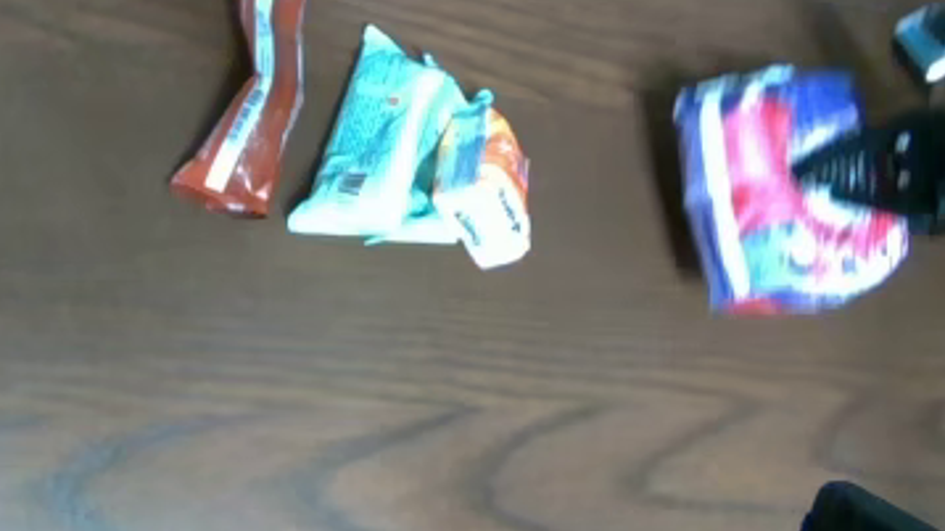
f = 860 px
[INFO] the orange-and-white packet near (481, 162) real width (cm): 4.8
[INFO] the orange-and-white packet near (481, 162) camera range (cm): 43.2
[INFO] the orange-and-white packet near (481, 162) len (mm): 93
